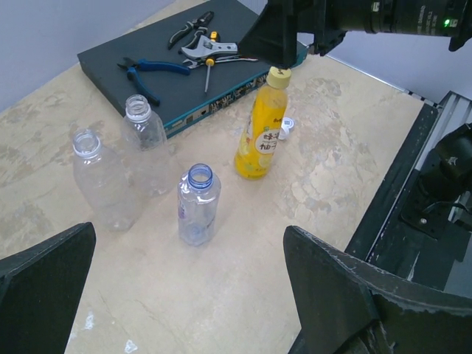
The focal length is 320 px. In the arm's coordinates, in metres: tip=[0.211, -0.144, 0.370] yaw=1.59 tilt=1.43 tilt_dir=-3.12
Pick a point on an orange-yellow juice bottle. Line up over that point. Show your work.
Orange-yellow juice bottle: pixel (259, 136)
Where the gripper would land: (193, 338)
Gap right in the picture: about 0.097 m
Gap up in the picture: about 0.269 m
Picture right, in the arm's axes = (cos(yaw), sin(yaw)) = (cos(1.59), sin(1.59)) = (-0.019, 1.000)
Picture up, in the arm's axes = (-sin(yaw), cos(yaw)) = (-1.000, -0.019)
Move = gap right * picture right + gap up * picture up = 0.097 * (-0.019, 1.000) + 0.269 * (-1.000, -0.019) = (-0.271, 0.092) m
Target = tip + move = (0.211, -0.144) + (-0.271, 0.092) = (-0.060, -0.052) m
Distance to move = sqrt((-0.271)^2 + 0.092^2) = 0.286 m
Lined up before moving (within 0.02 m)? 0.286 >= 0.02, so no
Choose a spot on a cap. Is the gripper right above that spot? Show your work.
Cap: pixel (279, 77)
Where the gripper would land: (193, 338)
Gap right in the picture: about 0.108 m
Gap up in the picture: about 0.285 m
Picture right, in the arm's axes = (cos(yaw), sin(yaw)) = (cos(1.59), sin(1.59)) = (-0.019, 1.000)
Picture up, in the arm's axes = (-sin(yaw), cos(yaw)) = (-1.000, -0.019)
Move = gap right * picture right + gap up * picture up = 0.108 * (-0.019, 1.000) + 0.285 * (-1.000, -0.019) = (-0.287, 0.103) m
Target = tip + move = (0.211, -0.144) + (-0.287, 0.103) = (-0.076, -0.041) m
Distance to move = sqrt((-0.287)^2 + 0.103^2) = 0.305 m
Lined up (within 0.02 m)? 0.305 >= 0.02, so no
